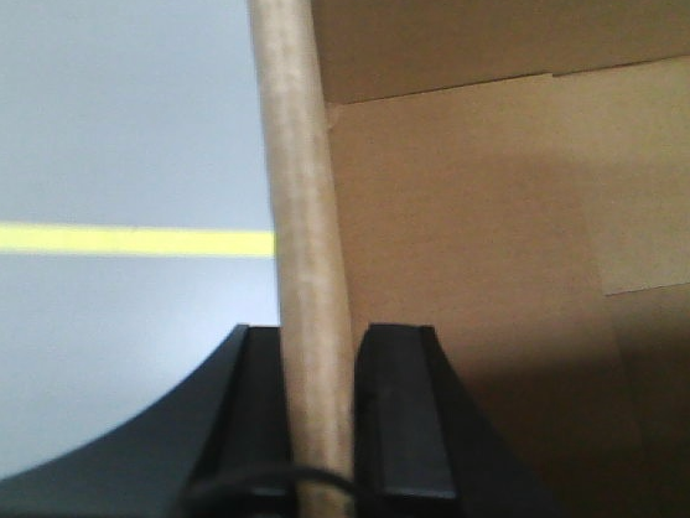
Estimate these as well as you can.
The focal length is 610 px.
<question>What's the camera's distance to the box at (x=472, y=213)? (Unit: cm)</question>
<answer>Approx. 31.2 centimetres.</answer>
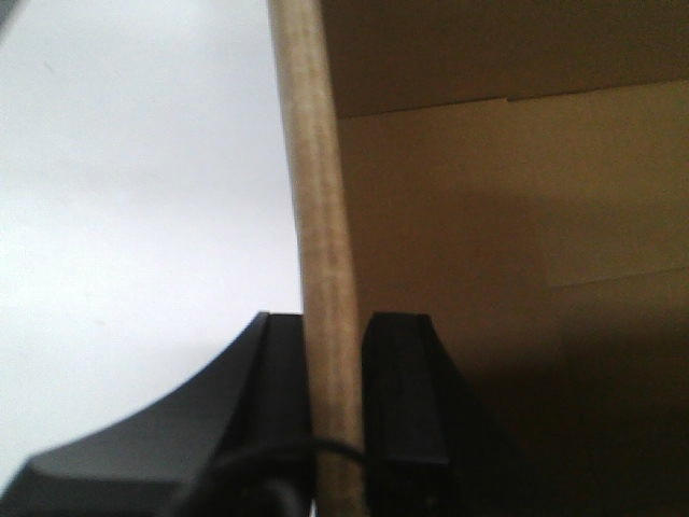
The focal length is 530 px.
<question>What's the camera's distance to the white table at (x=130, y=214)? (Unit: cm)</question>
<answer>Approx. 42.4 centimetres.</answer>
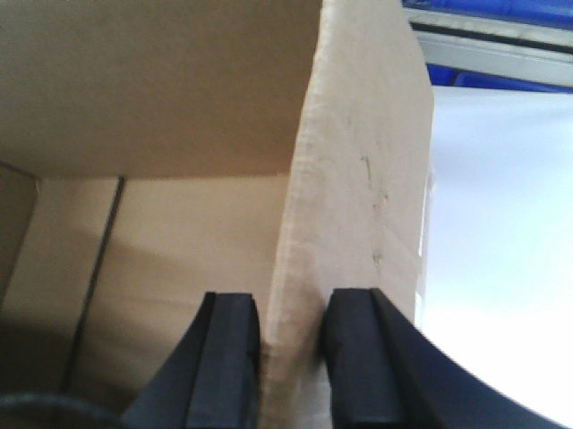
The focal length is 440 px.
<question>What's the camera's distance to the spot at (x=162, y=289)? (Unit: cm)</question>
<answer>Approx. 36.6 centimetres.</answer>
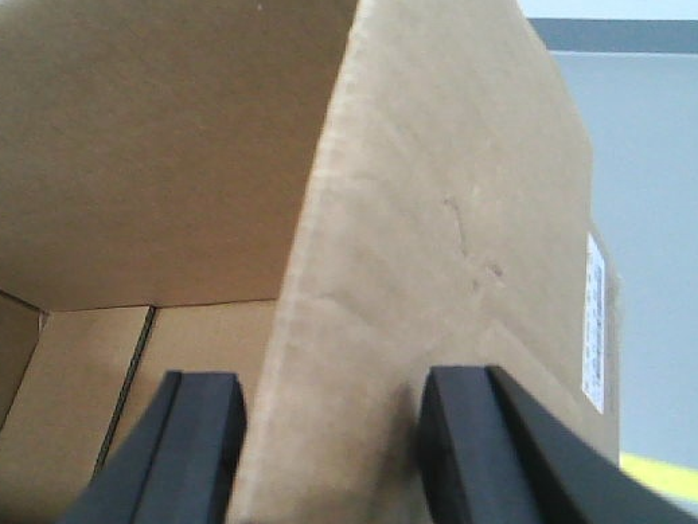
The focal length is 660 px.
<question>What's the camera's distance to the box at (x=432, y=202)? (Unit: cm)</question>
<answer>Approx. 12.7 centimetres.</answer>
